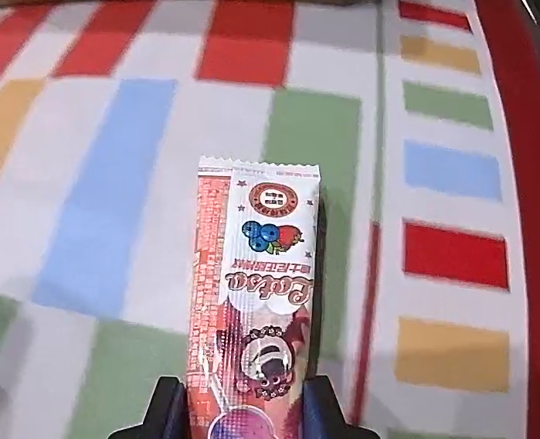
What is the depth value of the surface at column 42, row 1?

~9.7 in.

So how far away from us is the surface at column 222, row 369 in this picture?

~4.6 in.

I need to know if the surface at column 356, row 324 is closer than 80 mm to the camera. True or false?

False.

